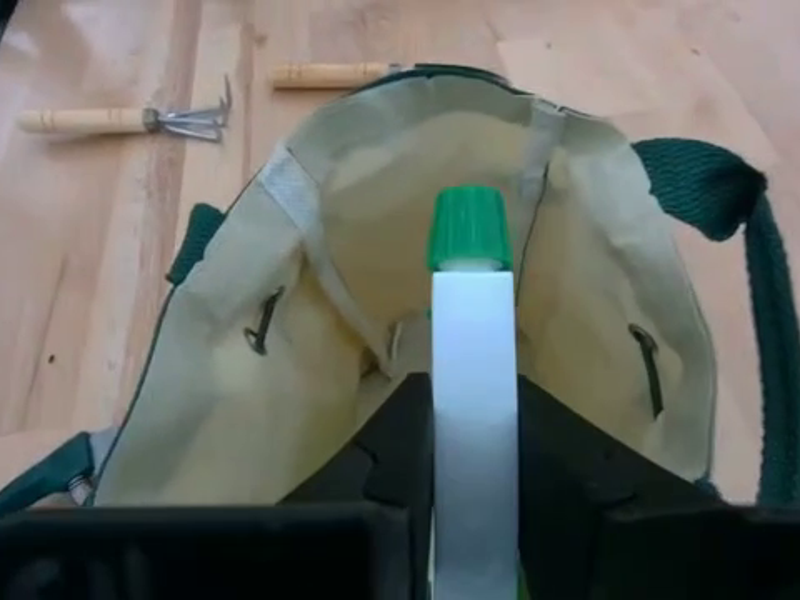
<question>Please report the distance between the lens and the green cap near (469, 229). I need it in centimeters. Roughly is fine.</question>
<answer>Approx. 10 cm.</answer>
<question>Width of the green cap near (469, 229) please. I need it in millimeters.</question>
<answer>Approx. 14 mm.</answer>
